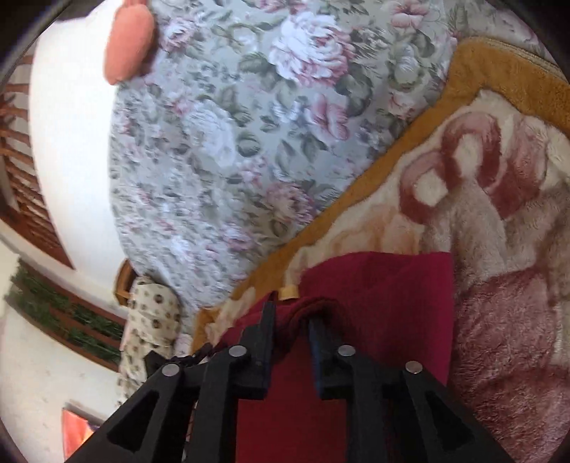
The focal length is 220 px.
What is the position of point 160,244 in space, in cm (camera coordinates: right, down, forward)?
(-36.7, -2.2, 56.2)

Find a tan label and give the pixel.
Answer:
[289,291]

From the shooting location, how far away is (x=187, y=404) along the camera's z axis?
6.2 cm

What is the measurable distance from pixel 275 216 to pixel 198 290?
1.262 ft

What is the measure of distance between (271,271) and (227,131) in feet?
0.916

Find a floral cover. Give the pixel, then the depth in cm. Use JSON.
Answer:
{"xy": [232, 142], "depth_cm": 33.6}

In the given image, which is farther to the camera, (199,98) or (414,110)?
(199,98)

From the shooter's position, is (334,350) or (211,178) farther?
(211,178)

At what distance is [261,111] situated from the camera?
0.947 feet

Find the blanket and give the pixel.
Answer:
(499, 249)

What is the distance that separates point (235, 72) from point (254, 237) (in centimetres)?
31.4

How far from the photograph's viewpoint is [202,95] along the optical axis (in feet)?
0.949

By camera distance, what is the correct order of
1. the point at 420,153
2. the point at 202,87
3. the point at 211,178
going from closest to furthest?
the point at 420,153 → the point at 202,87 → the point at 211,178

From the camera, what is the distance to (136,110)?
1.004 ft

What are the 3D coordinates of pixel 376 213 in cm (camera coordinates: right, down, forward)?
(10.6, -4.6, 24.3)

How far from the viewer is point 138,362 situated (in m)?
0.614

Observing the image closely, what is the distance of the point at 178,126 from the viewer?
334 millimetres

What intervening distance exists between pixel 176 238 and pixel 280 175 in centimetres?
35.4

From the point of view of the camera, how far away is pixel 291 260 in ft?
1.245

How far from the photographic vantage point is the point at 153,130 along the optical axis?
34.2 cm
